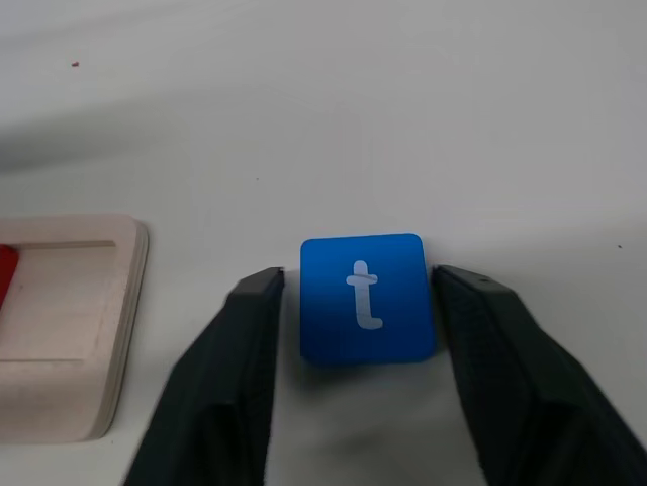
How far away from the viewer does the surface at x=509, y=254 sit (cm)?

Around 11.9 centimeters.

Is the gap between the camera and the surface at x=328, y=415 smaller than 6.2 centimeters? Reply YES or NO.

NO.

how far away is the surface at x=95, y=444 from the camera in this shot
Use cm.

Around 10.8 centimeters.

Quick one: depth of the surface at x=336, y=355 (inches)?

Around 3.9 inches.

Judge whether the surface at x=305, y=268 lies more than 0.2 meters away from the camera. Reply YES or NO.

NO.

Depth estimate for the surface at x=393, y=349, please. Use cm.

Around 9.7 centimeters.

